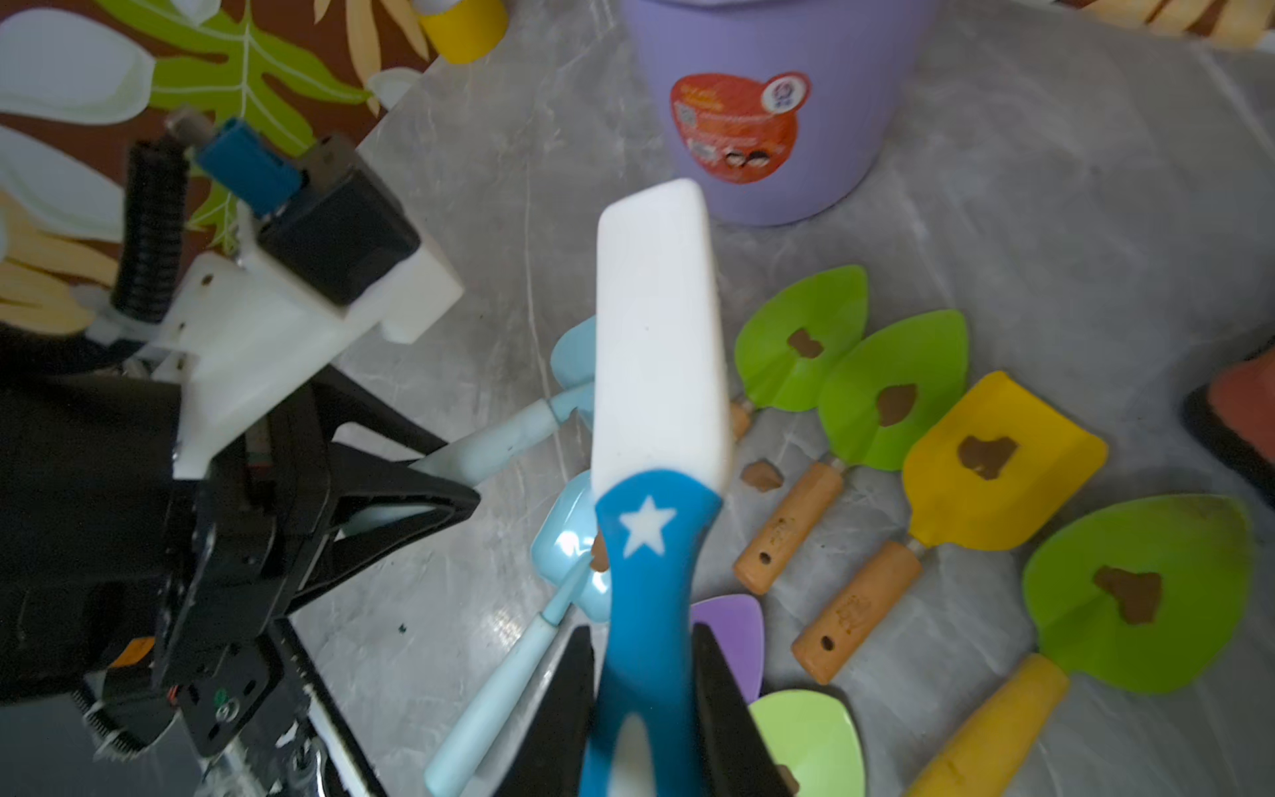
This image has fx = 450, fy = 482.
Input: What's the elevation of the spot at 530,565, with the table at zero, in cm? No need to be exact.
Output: 0 centimeters
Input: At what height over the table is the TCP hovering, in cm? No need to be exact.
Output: 20 centimeters
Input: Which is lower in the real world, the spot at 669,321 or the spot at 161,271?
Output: the spot at 669,321
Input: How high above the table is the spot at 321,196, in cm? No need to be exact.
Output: 23 centimeters
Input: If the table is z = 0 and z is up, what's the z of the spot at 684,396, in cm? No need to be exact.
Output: 20 centimeters
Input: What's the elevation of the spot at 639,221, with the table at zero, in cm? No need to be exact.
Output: 20 centimeters
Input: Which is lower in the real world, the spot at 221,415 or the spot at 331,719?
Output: the spot at 331,719
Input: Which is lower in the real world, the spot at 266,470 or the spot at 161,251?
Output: the spot at 266,470
